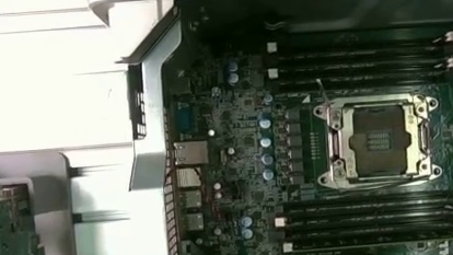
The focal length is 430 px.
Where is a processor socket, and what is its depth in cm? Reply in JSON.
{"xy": [379, 146], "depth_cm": 35.0}
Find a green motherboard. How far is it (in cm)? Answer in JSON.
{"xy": [405, 221], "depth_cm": 35.2}
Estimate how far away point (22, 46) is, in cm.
36.4
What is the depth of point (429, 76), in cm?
34.9
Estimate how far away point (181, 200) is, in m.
0.333
